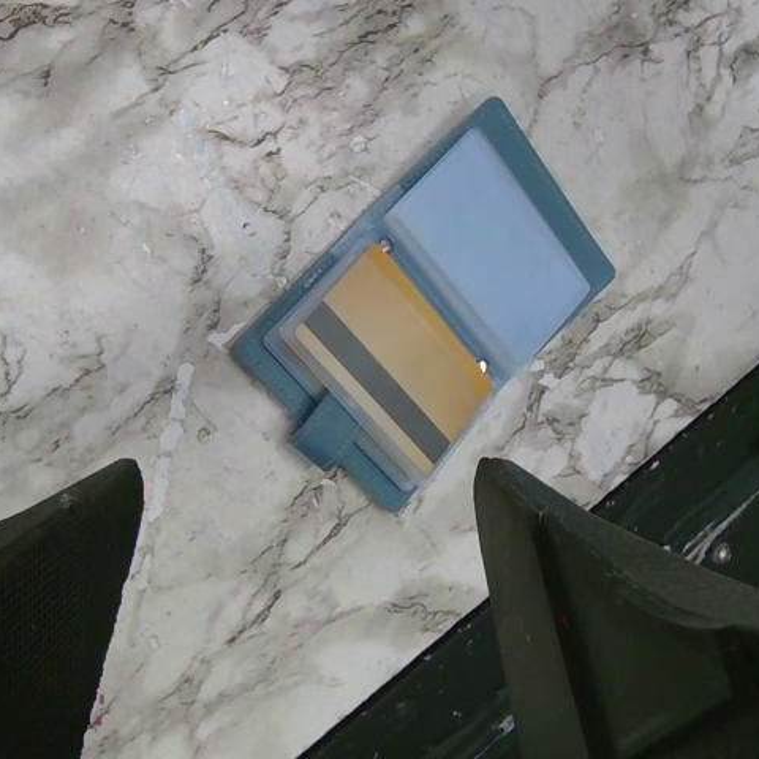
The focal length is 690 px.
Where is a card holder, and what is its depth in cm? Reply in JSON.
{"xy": [467, 268], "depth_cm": 29.7}
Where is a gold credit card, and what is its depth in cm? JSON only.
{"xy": [383, 347], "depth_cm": 28.1}
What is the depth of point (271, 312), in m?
0.273
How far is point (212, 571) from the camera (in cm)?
27.9
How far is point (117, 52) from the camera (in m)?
0.246
